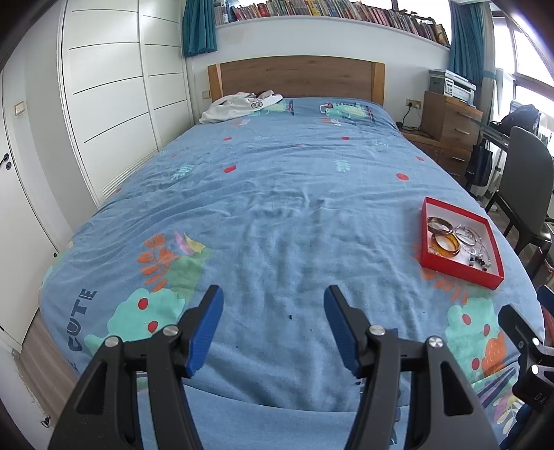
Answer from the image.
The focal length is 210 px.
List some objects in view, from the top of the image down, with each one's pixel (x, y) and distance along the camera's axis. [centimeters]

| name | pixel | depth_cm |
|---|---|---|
| white cloth | [241, 104] | 131.4 |
| brown bangle | [445, 228] | 37.3 |
| brown bangle | [444, 252] | 32.5 |

